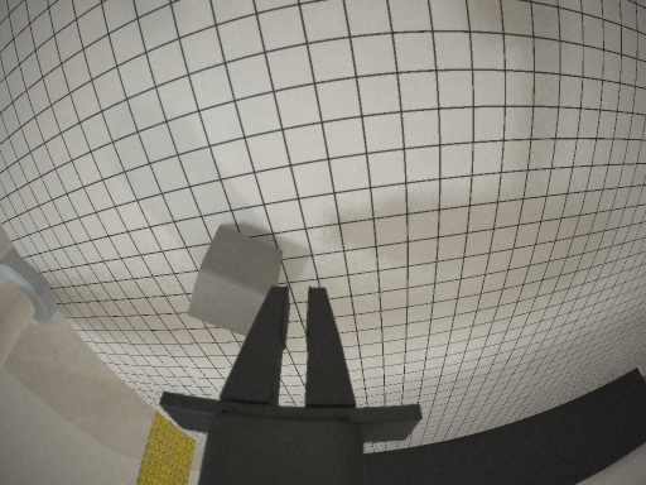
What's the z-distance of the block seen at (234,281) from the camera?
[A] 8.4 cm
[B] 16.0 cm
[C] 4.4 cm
[B]
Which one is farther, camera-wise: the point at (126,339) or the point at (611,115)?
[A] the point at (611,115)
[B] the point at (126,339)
[B]
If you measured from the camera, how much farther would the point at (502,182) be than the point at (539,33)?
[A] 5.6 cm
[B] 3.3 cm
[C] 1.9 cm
[A]
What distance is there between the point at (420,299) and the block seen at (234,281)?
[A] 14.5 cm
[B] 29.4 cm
[A]
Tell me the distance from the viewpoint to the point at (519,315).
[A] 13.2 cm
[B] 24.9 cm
[B]
